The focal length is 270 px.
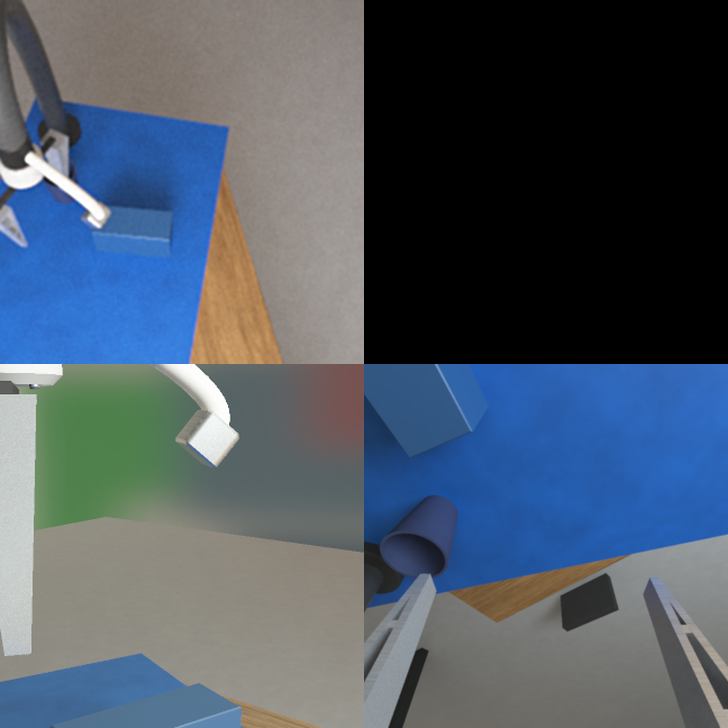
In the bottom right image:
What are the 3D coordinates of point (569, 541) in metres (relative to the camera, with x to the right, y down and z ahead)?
(0.032, -0.007, 0.364)

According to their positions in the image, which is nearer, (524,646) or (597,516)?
(597,516)

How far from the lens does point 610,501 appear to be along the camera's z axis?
1.066 feet

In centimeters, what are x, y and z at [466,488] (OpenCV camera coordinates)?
(-9.4, -6.7, 31.1)

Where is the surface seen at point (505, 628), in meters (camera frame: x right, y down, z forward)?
(-0.299, 0.600, 1.953)

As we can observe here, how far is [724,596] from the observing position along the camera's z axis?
174.0 centimetres

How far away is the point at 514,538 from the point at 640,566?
1.338m

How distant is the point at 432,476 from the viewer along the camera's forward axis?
0.301 metres

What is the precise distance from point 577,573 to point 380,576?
281 mm

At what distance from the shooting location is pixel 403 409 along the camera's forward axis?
0.185m

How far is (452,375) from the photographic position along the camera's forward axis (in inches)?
7.45

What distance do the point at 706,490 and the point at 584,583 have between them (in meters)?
1.359

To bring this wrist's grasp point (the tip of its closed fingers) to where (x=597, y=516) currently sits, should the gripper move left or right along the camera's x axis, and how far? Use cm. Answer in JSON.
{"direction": "right", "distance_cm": 6.8}

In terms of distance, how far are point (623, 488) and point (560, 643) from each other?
1.963 metres

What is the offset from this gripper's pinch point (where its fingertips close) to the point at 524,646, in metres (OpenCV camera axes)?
(-0.171, 0.783, 1.995)

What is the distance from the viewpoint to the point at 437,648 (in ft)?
7.011

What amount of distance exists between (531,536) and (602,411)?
0.561ft

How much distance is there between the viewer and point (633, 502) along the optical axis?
0.327m

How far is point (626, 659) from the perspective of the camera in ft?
7.433

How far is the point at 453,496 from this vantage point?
1.042ft

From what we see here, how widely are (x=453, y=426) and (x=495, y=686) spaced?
2.844 metres
